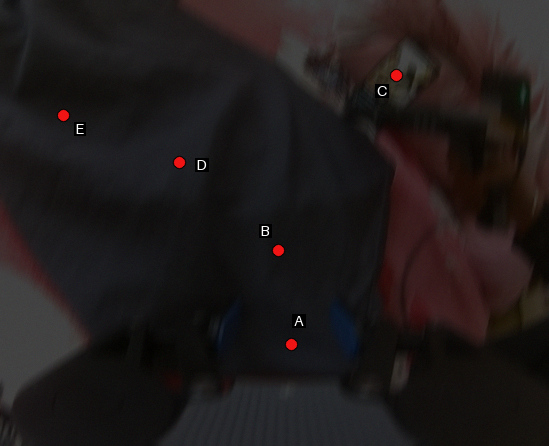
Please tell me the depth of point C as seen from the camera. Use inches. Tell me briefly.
About 14.9 inches.
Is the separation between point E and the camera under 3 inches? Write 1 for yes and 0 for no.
0
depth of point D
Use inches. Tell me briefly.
Estimated at 6.7 inches.
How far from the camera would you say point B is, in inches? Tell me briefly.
Approximately 7.7 inches.
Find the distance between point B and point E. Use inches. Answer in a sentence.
My estimate is 7.1 inches.
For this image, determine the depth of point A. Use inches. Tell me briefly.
Close to 7.1 inches.
